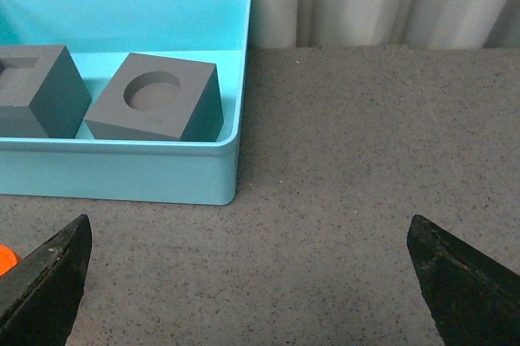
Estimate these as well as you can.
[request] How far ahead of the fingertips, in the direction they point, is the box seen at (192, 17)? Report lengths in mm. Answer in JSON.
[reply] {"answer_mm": 389}
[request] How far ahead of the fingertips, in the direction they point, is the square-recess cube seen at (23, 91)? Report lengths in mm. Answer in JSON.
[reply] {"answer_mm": 249}
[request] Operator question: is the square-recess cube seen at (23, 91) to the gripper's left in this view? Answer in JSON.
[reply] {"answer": true}
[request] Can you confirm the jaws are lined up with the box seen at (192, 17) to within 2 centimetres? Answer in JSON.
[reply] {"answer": false}
